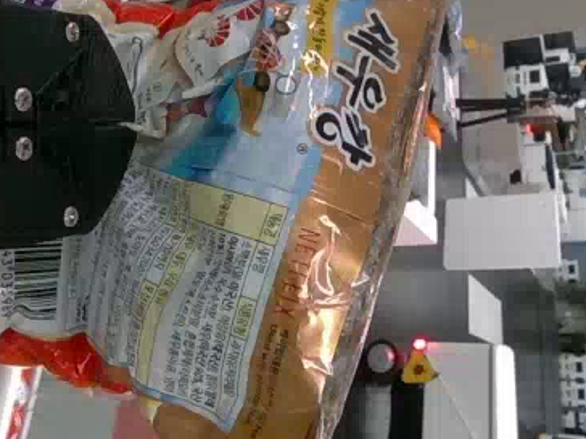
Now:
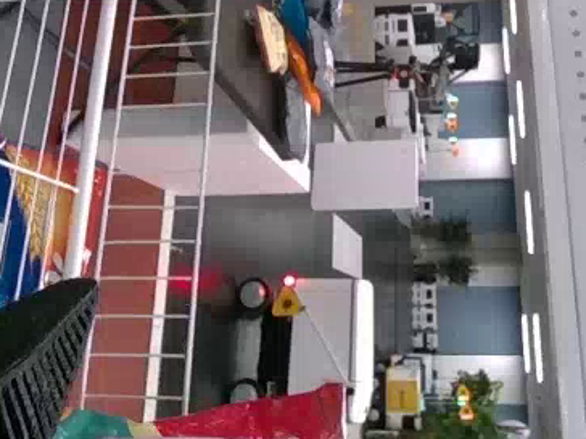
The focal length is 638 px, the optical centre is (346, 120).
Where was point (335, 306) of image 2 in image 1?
[472, 374]
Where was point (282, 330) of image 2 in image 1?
[413, 399]
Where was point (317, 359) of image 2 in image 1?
[454, 434]
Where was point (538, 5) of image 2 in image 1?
out of view
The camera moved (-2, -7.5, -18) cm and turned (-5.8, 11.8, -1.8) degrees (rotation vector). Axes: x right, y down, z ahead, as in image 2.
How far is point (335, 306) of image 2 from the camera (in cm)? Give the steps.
Same point in image 1: (472, 374)
Lens distortion: small
Without the rotation = (472, 374) rotated by (5.8, -11.8, 1.8) degrees = (330, 300)
Parallax in y = 300 - 306 = -6 px, too small to triangulate
Estimated depth ≈ 325.5 cm
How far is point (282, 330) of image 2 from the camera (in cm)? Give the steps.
Same point in image 1: (413, 399)
Lens distortion: small
Without the rotation = (413, 399) rotated by (5.8, -11.8, 1.8) degrees = (274, 325)
Parallax in x = 274 - 282 = -8 px, too small to triangulate
Estimated depth ≈ 338.1 cm
